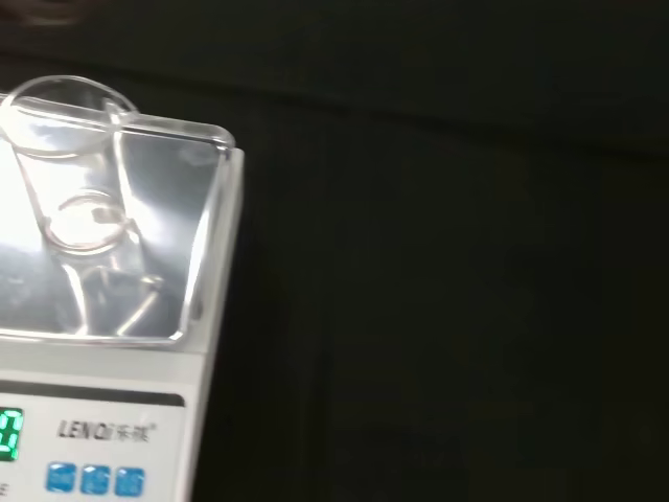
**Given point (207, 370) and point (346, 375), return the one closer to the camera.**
point (207, 370)

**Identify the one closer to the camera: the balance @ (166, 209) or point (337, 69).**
balance @ (166, 209)

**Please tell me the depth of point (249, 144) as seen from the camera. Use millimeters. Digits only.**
474

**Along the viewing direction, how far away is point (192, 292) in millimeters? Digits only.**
334

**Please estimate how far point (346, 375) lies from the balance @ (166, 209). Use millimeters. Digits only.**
150

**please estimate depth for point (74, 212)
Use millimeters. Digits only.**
357

